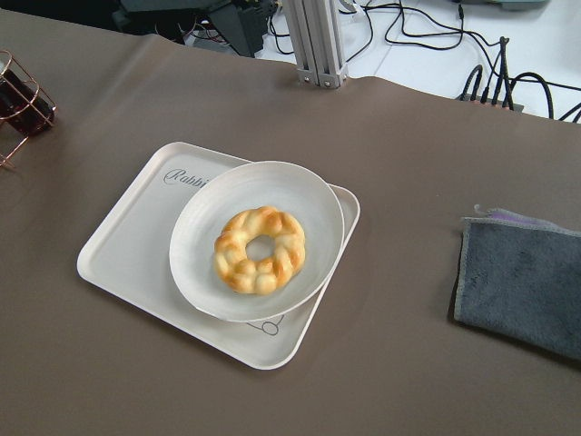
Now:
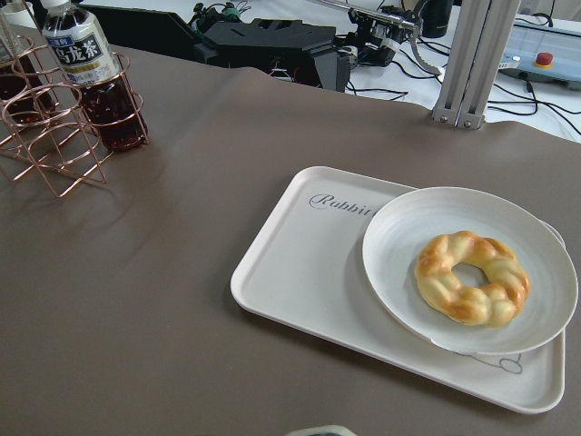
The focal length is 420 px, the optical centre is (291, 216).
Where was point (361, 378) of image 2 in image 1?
[156, 335]
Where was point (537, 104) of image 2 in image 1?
[463, 33]
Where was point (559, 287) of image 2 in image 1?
[331, 258]
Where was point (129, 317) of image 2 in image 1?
[11, 285]
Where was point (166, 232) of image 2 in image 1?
[51, 211]
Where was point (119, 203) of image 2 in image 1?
[23, 186]
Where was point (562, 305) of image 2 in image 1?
[324, 276]
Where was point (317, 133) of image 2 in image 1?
[194, 103]
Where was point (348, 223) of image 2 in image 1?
[189, 198]
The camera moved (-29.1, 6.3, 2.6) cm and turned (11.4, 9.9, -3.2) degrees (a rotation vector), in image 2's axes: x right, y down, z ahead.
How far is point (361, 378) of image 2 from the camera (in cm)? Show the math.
Same point in image 1: (156, 335)
Lens distortion: small
Corrected for the turn = (156, 335) rotated by (-11.4, -9.9, 3.2) degrees = (44, 435)
Shift in x = 44 - 361 = -317 px
Pixels from centre = 44 - 291 = -247 px
Depth = (focal length × move right - pixels from centre × move ahead) / shift = (420 × (-29.1) - (-247) × 2.6) / (-317) = (-12222 - (-642.2)) / (-317) = -11579.8 / (-317) = 36.5 cm
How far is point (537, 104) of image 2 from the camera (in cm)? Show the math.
Same point in image 1: (463, 33)
Lens distortion: small
Corrected for the turn = (463, 33) rotated by (-11.4, -9.9, 3.2) degrees = (382, 139)
Shift in x = 382 - 537 = -155 px
Pixels from centre = 382 - 291 = 91 px
Depth = (focal length × move right - pixels from centre × move ahead) / shift = (420 × (-29.1) - 91 × 2.6) / (-155) = (-12222 - 236.6) / (-155) = -12458.6 / (-155) = 80.4 cm
